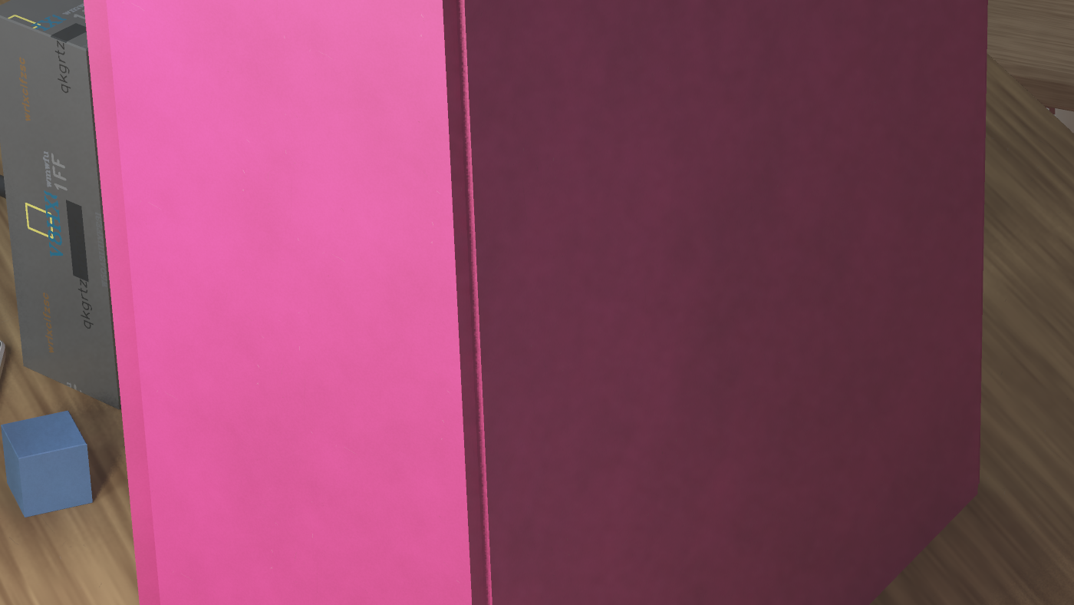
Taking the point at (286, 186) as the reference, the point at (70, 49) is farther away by 0.4 metres.
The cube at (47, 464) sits 2.1 metres from the camera.
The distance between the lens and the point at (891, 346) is 2.0 metres.
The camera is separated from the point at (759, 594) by 1.9 metres.
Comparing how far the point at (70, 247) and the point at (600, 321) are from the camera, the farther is the point at (70, 247).
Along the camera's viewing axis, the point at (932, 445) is 2.1 metres out.
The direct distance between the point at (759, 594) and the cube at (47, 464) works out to 0.4 metres.
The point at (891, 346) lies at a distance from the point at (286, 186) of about 0.4 metres.
